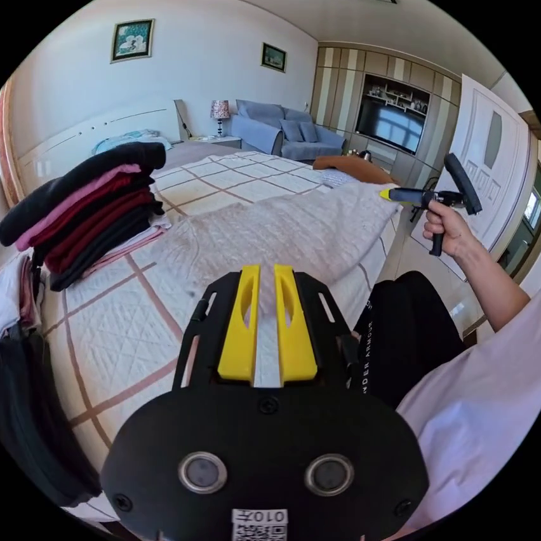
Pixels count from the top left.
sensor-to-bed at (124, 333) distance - 20.4 cm.
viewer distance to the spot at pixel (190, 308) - 25.2 cm.
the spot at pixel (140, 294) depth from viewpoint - 25.5 cm.
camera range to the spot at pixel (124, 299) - 24.4 cm.
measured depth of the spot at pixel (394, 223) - 58.6 cm.
